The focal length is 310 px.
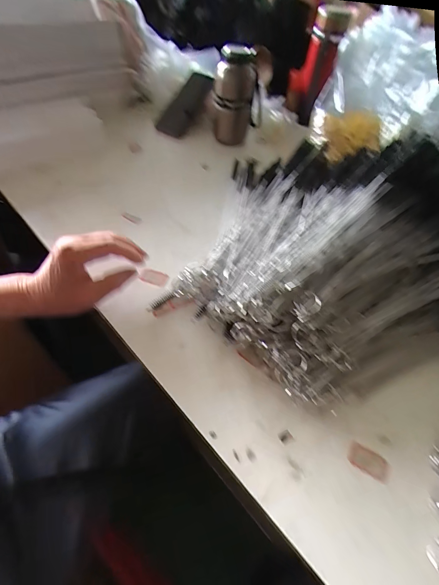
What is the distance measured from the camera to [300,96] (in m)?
0.720

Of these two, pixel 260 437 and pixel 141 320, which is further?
pixel 141 320

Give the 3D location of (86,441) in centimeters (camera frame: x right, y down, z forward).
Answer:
(-18.3, 20.5, 42.2)

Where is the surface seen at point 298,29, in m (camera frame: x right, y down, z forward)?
(0.184, -0.613, 0.716)

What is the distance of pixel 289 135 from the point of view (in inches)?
27.21

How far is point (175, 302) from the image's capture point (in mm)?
407

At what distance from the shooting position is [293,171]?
437mm

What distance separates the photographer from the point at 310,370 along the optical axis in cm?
32.9

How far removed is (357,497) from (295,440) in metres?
0.071

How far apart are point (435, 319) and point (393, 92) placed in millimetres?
419

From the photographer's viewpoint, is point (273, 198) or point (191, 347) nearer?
point (191, 347)

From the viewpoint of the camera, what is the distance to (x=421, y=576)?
25.7cm

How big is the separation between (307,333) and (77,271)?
259 millimetres

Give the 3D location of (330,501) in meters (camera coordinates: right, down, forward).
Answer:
(0.103, 0.195, 0.287)

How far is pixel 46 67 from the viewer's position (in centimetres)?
58.4

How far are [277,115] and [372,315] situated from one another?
50.3 centimetres

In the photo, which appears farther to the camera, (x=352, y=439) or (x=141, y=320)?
(x=141, y=320)

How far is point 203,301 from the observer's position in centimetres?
38.5

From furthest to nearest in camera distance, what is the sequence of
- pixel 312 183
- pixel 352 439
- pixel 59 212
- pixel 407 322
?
1. pixel 59 212
2. pixel 312 183
3. pixel 407 322
4. pixel 352 439

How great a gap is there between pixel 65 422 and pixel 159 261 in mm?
274

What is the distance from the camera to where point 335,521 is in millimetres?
278

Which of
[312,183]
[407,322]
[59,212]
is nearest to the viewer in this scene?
[407,322]

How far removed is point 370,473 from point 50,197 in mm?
610
